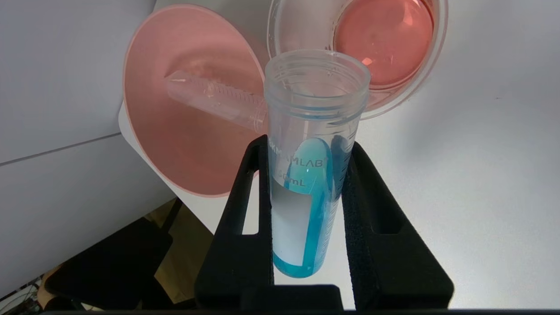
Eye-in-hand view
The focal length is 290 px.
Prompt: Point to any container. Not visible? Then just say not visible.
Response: x=385, y=36

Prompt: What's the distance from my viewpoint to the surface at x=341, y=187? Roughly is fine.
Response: roughly 0.11 m

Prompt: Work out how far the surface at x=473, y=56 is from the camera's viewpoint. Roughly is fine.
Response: roughly 0.20 m

